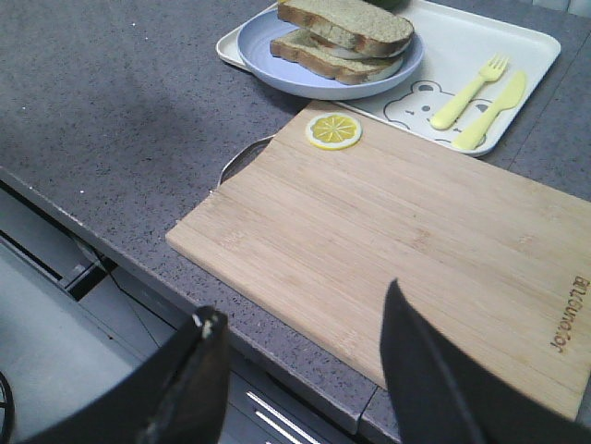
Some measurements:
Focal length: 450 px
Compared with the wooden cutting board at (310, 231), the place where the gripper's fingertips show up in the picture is lower.
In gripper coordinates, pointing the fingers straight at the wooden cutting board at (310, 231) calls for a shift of 0.4 in right and 3.3 in down.
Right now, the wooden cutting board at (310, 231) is 11.0 in from the gripper tips.
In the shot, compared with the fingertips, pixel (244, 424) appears lower.
